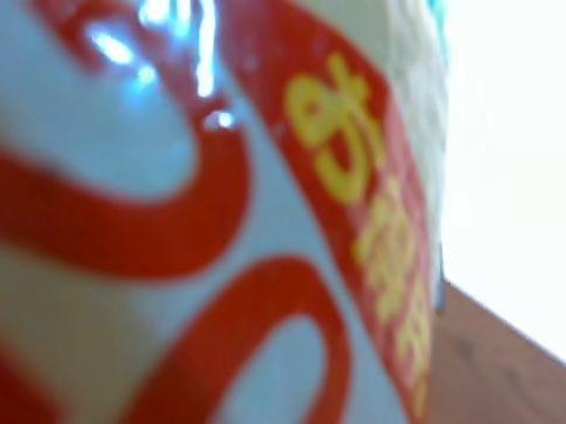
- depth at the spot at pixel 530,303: 44.0 cm
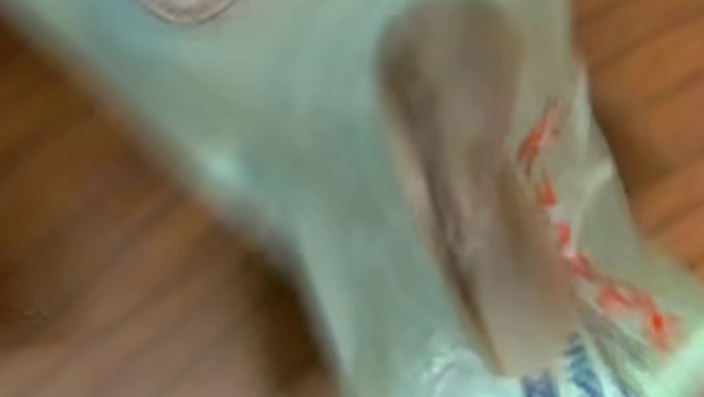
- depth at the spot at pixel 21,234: 11.5 cm
